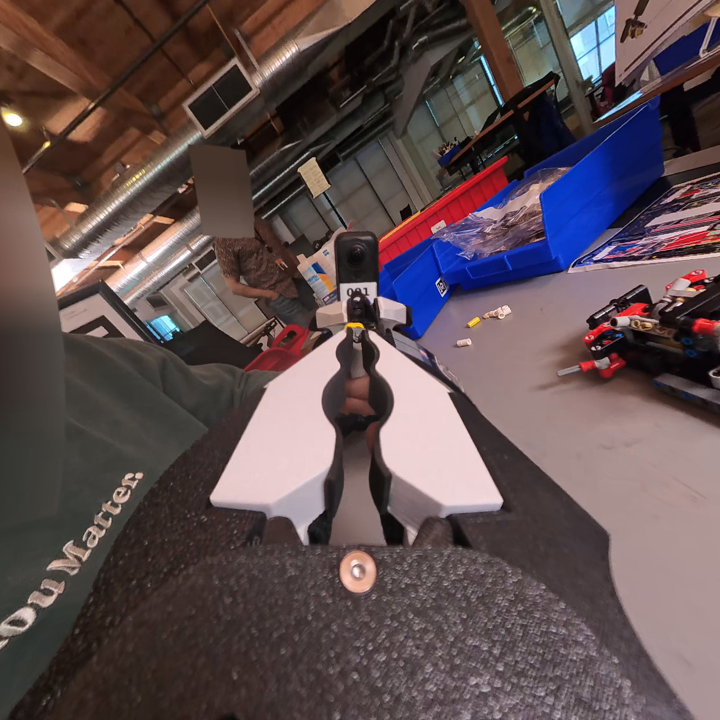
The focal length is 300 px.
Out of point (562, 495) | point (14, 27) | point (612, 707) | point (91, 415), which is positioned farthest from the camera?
point (14, 27)

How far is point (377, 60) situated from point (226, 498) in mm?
5970

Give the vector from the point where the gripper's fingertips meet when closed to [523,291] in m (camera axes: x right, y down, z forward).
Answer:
(0.221, -0.079, 0.257)

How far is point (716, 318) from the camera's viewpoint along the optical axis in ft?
0.485

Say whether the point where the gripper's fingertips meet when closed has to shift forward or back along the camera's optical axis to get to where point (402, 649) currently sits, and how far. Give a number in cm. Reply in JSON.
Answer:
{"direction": "back", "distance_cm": 11.1}

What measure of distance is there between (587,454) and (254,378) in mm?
397

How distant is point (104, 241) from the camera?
352.8 centimetres

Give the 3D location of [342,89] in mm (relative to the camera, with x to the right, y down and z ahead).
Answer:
(-263, -3989, 4453)

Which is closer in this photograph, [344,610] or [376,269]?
[344,610]

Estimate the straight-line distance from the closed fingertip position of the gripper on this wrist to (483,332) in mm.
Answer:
277

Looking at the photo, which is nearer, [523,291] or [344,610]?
[344,610]

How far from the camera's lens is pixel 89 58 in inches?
99.91

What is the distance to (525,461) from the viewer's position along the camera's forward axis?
0.240 feet

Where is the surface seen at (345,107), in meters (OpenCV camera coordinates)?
(-0.229, -4.004, 4.782)

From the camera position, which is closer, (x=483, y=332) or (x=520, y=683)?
(x=520, y=683)

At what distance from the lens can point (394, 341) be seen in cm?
16.2

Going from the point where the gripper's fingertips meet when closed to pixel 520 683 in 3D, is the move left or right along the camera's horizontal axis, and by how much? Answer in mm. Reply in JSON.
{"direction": "right", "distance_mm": 21}

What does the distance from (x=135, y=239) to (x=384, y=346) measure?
6135 mm

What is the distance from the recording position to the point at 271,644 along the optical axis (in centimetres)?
4.2

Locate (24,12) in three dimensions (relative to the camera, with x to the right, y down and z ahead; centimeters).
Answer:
(-225.6, -233.2, 202.9)

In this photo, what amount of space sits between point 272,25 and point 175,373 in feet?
14.665

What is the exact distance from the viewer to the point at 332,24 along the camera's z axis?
9.390 feet

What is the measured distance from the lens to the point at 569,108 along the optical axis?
444.4 centimetres

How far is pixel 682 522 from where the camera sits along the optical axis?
131mm

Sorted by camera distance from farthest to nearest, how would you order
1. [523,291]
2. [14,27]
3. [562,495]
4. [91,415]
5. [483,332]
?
[14,27]
[523,291]
[483,332]
[91,415]
[562,495]

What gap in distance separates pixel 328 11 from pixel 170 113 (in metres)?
1.965

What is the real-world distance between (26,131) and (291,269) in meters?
2.660
